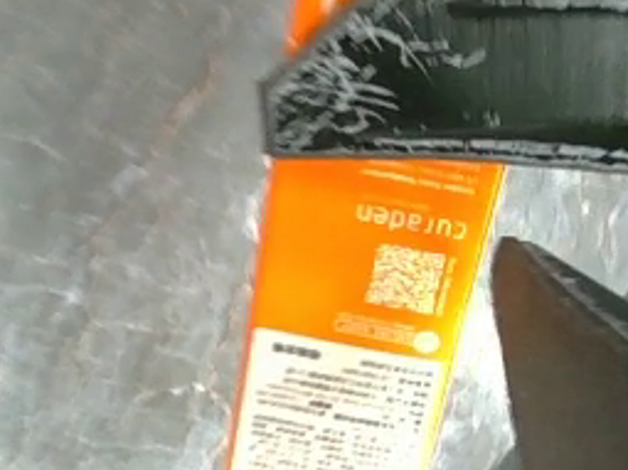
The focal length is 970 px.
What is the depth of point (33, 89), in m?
0.317
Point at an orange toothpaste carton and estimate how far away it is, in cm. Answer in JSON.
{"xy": [370, 244], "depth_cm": 16.5}
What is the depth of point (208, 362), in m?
0.323
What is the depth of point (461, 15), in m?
0.142
